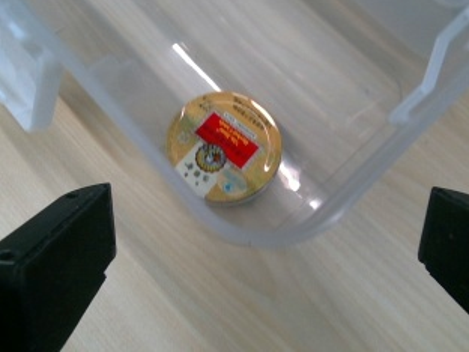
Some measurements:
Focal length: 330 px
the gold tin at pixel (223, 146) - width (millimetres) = 73
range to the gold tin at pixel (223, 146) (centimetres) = 21
